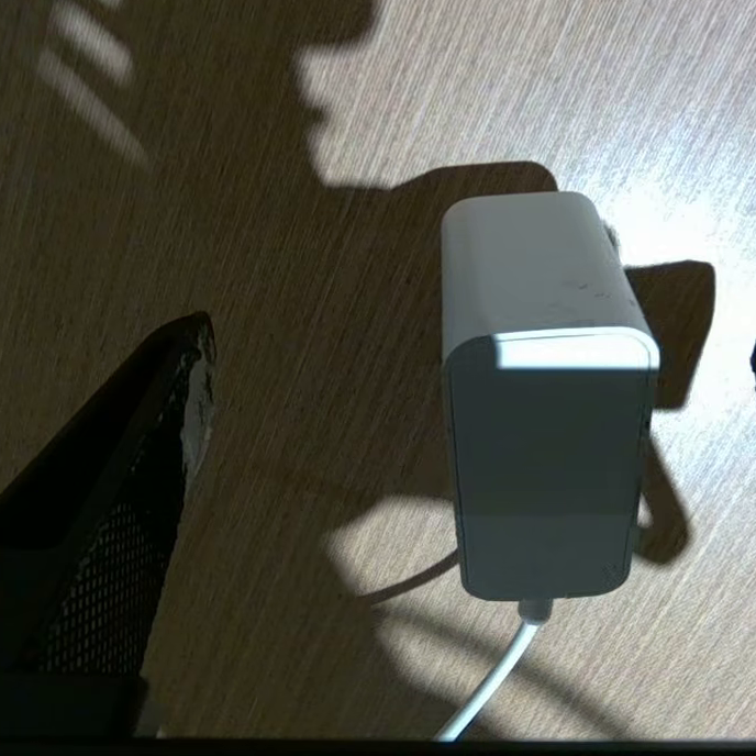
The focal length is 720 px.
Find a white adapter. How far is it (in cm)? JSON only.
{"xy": [549, 342], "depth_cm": 8.8}
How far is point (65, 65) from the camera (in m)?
0.134
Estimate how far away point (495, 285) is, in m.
0.097
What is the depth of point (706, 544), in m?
0.158
